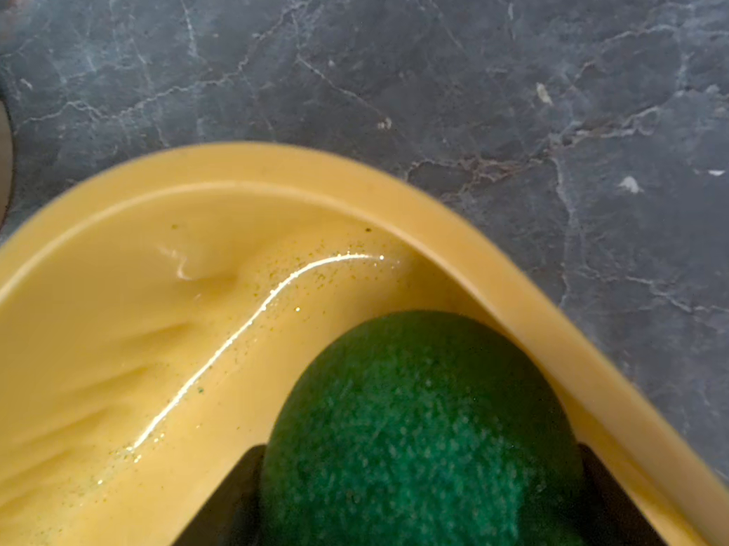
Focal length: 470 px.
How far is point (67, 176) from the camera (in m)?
0.136
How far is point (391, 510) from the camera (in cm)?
6.4
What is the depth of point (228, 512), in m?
0.069
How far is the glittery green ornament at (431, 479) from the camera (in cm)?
7.2
